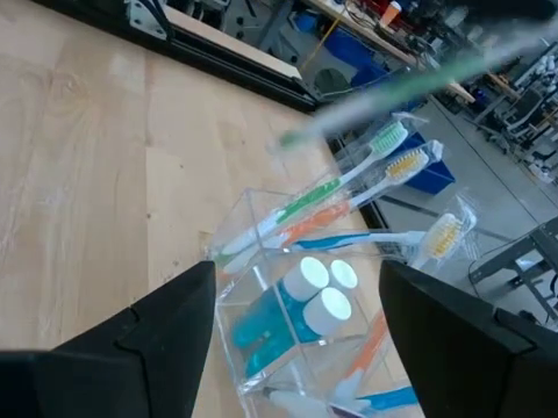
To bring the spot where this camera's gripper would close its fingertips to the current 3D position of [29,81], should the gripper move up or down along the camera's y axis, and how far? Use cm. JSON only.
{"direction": "up", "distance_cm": 14.0}

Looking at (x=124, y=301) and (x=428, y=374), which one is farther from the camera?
(x=124, y=301)

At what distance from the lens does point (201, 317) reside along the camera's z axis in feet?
0.285

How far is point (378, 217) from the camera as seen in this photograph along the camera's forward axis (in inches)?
20.10

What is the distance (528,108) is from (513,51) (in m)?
5.425

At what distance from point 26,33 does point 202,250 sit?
1.006 feet

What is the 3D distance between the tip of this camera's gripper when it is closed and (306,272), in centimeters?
13.0

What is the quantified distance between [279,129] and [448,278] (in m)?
2.145

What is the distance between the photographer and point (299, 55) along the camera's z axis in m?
3.329

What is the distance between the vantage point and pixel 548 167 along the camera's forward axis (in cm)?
461.9

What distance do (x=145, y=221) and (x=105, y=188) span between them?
0.044 m

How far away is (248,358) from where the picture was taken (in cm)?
27.3

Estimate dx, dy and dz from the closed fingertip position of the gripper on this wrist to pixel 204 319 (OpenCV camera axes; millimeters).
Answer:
(-23, 8, -20)

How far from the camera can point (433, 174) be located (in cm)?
296.4

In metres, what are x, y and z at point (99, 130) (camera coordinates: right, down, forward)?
(-0.173, -0.075, 0.351)

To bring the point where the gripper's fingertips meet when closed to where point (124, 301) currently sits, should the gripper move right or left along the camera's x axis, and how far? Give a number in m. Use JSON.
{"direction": "left", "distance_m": 0.114}

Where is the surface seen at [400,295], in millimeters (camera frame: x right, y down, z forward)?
(30, 21, 93)

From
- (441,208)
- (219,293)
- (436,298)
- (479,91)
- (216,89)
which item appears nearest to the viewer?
(436,298)

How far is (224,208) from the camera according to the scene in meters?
0.380

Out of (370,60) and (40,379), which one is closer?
(40,379)

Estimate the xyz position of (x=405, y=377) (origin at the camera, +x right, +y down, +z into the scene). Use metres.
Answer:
(0.121, 0.163, 0.364)

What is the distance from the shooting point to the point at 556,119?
4502mm

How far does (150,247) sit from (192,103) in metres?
0.241

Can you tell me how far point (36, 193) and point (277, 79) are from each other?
45.9 centimetres

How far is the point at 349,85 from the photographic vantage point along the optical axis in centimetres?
301.2

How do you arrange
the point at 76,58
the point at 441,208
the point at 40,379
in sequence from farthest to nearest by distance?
1. the point at 441,208
2. the point at 76,58
3. the point at 40,379

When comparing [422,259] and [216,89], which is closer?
[422,259]
